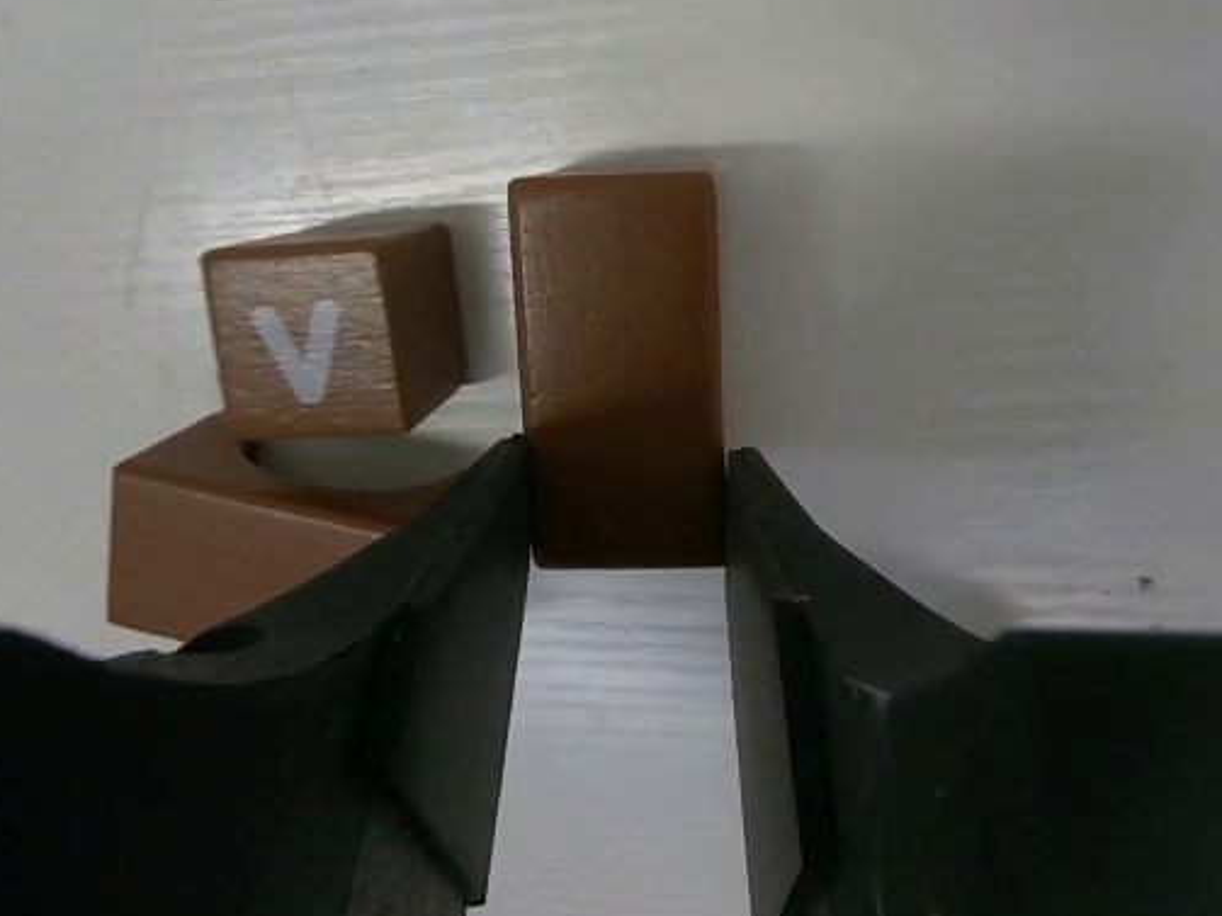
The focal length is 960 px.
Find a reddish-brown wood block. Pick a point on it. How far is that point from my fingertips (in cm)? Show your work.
Where the fingertips would meet: pixel (627, 465), depth ≈ 14.9 cm
Reddish-brown wood block: pixel (338, 338), depth ≈ 14.2 cm
Ahead = object depth - fingertip depth = 14.2 - 14.9 = -0.7 cm
Right of the fingertips ≈ -4.3 cm
Down from the fingertips ≈ -2.0 cm
Distance = √(ahead² + right² + down²) = √((-0.7)² + (-4.3)² + (-2.0)²) = 4.8 cm
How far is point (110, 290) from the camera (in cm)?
17.6
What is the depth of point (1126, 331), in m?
0.16
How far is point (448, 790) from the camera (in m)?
0.09
